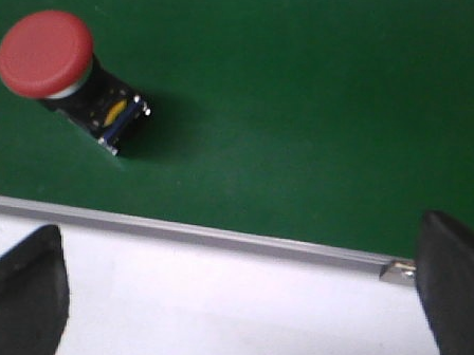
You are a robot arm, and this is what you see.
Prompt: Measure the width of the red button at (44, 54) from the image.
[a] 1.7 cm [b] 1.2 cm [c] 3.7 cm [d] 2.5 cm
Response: [c]

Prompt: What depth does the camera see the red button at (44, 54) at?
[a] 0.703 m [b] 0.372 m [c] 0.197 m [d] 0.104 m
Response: [c]

